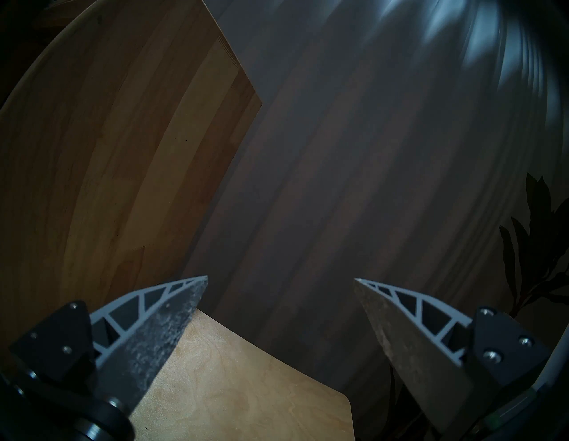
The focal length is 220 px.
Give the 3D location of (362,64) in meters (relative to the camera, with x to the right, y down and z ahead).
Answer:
(0.335, -0.636, 0.811)

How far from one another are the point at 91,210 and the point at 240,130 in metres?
0.259

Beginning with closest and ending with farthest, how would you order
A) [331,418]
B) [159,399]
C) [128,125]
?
[128,125]
[159,399]
[331,418]

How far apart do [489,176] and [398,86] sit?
549 mm

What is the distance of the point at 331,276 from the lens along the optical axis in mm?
872

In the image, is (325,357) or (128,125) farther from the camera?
(325,357)

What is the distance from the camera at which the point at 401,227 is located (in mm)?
832

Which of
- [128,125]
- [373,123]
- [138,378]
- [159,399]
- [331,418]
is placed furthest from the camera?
[373,123]

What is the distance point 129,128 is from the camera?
172 mm

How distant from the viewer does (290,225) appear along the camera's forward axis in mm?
874

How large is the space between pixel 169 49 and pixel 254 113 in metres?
0.228

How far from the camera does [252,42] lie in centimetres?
86.1

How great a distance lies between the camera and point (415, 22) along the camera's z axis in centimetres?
77.1

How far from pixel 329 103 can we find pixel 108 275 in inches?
35.32

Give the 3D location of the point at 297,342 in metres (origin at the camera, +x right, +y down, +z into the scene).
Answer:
(0.070, 0.540, 0.910)

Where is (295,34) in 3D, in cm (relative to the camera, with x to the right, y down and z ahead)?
(6.1, -80.5, 83.9)

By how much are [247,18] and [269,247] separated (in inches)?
41.38

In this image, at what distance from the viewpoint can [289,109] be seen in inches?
33.59

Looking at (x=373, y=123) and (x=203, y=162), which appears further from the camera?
(x=373, y=123)

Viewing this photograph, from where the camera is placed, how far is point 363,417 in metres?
0.916

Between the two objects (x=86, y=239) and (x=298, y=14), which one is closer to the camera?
(x=86, y=239)

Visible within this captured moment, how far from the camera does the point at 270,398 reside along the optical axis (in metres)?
0.292

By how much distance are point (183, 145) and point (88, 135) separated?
124mm
